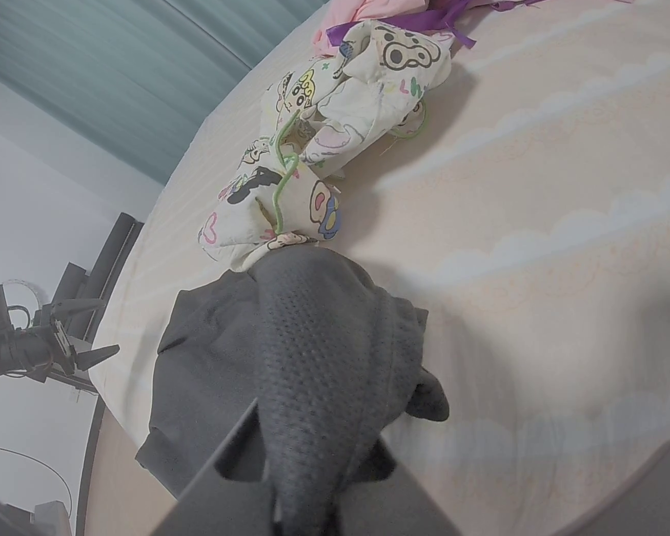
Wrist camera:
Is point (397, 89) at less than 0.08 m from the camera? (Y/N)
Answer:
N
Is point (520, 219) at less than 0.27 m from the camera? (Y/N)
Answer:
Y
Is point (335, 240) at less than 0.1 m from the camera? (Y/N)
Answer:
N
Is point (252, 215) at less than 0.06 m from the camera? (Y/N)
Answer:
N
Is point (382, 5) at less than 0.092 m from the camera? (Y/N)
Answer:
N
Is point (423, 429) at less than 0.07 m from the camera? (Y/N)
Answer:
N
